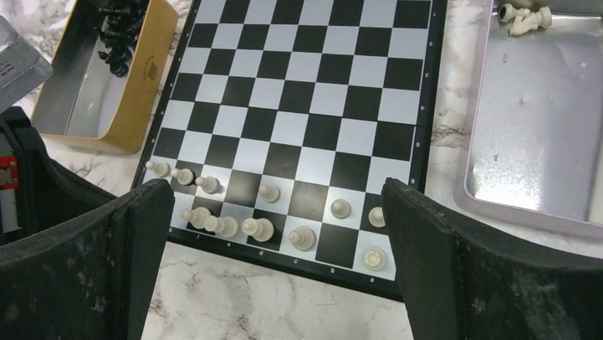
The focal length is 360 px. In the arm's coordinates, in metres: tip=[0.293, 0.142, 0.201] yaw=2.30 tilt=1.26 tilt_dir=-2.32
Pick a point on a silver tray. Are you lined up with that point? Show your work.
Silver tray: at (550, 174)
Where the gripper would land if lowered straight down: (339, 236)
Error right in the picture ≈ 0.167 m
Error up in the picture ≈ 0.041 m
Picture right, in the arm's axes = (cos(yaw), sin(yaw)) = (cos(2.30), sin(2.30)) = (-0.666, 0.746)
Picture up, in the arm's axes = (-sin(yaw), cos(yaw)) = (-0.746, -0.666)
Move = error right × picture right + error up × picture up = 0.167 × (-0.666, 0.746) + 0.041 × (-0.746, -0.666) = (-0.142, 0.097) m
Target = tip + move = (0.293, 0.142) + (-0.142, 0.097) = (0.151, 0.239) m
Distance to move = √((-0.142)² + 0.097²) = 0.172 m
Lined up (within 0.02 m)? 0.172 ≥ 0.02, so no
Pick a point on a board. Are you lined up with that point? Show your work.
Board: at (294, 110)
Where the gripper would land if lowered straight down: (339, 236)
Error right in the picture ≈ -0.036 m
Error up in the picture ≈ 0.118 m
Picture right, in the arm's axes = (cos(yaw), sin(yaw)) = (cos(2.30), sin(2.30)) = (-0.666, 0.746)
Picture up, in the arm's axes = (-sin(yaw), cos(yaw)) = (-0.746, -0.666)
Move = error right × picture right + error up × picture up = -0.036 × (-0.666, 0.746) + 0.118 × (-0.746, -0.666) = (-0.064, -0.105) m
Target = tip + move = (0.293, 0.142) + (-0.064, -0.105) = (0.229, 0.037) m
Distance to move = √((-0.064)² + (-0.105)²) = 0.123 m
Lined up (within 0.02 m)? 0.123 ≥ 0.02, so no
